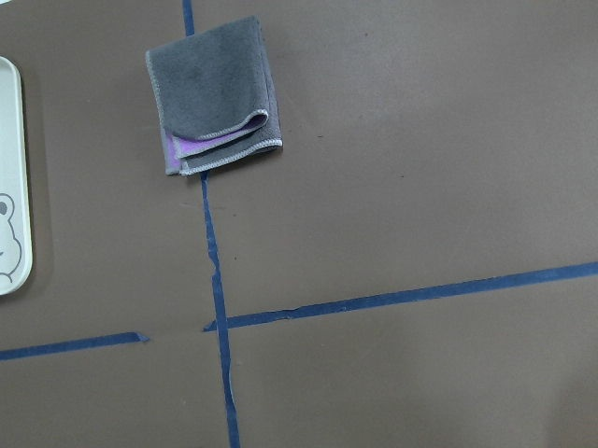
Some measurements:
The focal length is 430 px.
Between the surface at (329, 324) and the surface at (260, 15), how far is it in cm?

roughly 30.8 centimetres

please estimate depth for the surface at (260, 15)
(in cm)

roughly 43.1 centimetres

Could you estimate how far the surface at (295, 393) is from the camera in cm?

roughly 37.5 centimetres

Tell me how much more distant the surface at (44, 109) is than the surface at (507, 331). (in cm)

roughly 12.5 centimetres

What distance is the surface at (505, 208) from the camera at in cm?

roughly 35.8 centimetres

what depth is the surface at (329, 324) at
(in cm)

roughly 37.6 centimetres

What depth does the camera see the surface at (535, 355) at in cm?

roughly 33.9 centimetres

